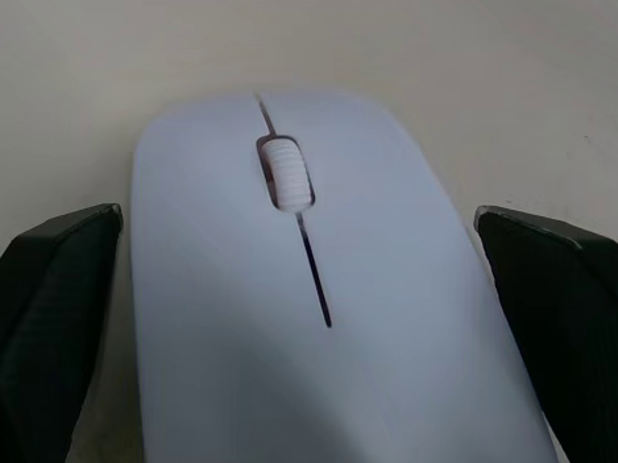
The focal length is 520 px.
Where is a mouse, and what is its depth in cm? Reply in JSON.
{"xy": [324, 343], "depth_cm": 7.2}
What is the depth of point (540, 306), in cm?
8.0
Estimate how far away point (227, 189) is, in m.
0.088
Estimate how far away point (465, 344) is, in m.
0.074
